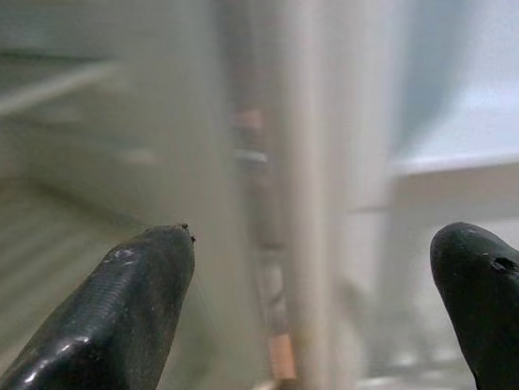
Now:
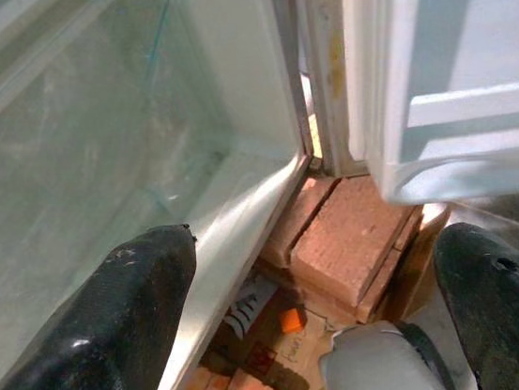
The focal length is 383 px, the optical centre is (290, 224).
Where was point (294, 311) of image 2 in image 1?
out of view
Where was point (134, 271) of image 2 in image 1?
on the gripper
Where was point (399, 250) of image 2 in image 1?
out of view
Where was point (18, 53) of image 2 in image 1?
hidden
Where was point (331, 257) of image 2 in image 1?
out of view
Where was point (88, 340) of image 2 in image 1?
on the gripper
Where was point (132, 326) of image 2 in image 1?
on the gripper
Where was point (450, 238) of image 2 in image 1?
on the gripper
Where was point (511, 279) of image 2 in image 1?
on the gripper
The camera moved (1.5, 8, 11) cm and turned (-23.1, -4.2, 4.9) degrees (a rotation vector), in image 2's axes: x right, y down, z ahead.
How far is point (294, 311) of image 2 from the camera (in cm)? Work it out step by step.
Same point in image 1: out of view, so can't triangulate
Depth by eye ≈ 57.8 cm
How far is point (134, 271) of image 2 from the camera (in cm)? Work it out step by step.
Same point in image 1: it moves with the camera, so can't triangulate
Depth by eye ≈ 7.0 cm
